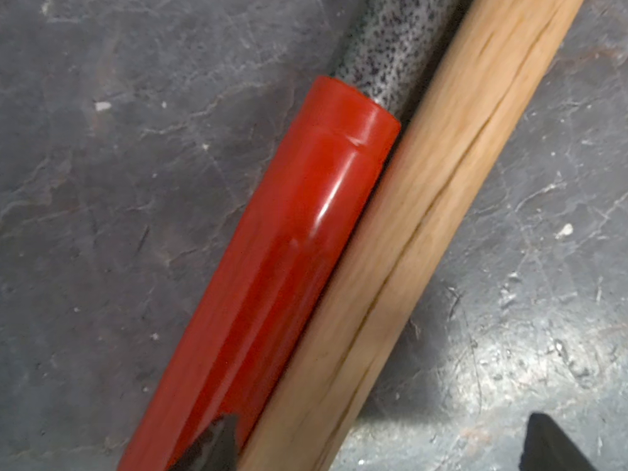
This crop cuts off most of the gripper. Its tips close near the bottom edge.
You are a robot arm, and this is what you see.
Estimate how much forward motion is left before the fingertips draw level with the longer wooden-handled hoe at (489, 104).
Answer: Around 42 millimetres
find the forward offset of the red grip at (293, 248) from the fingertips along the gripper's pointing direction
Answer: Around 22 millimetres
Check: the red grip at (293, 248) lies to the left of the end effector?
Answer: Yes
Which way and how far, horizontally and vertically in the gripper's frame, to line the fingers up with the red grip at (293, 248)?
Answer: 20 millimetres left and 36 millimetres up
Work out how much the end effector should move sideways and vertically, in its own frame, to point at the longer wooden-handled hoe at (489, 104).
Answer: 28 millimetres right and 63 millimetres up
